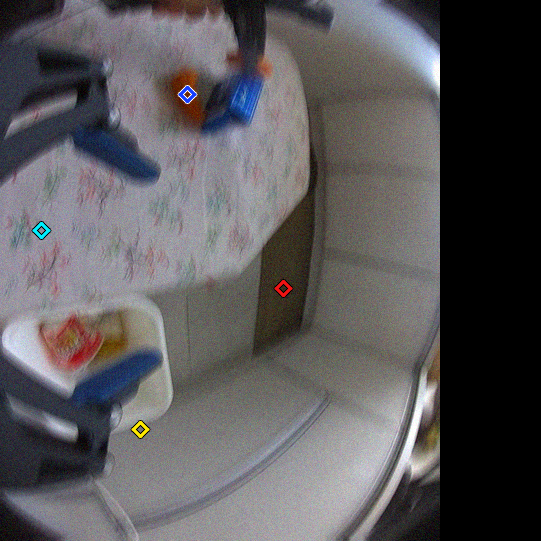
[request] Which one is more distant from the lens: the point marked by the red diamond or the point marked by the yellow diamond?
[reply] point marked by the red diamond
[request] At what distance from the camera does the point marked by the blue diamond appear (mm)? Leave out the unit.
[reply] 193
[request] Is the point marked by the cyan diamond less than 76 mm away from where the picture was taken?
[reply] No
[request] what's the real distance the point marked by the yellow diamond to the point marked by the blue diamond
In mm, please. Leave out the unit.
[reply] 721
